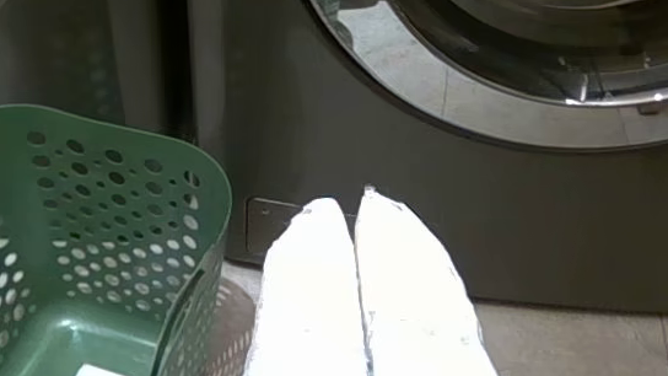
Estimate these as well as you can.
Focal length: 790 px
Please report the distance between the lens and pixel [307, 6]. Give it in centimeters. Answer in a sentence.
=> Looking through the camera, pixel [307, 6] is about 69.2 centimeters away.
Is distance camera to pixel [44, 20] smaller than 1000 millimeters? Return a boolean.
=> True
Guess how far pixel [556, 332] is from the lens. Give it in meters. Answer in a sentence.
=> Seen from the camera, pixel [556, 332] lies at a depth of 1.004 meters.
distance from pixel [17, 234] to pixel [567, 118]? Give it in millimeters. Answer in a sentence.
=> Taking depth into account, pixel [17, 234] and pixel [567, 118] are 567 millimeters apart.
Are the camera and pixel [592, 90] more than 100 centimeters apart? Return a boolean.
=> False
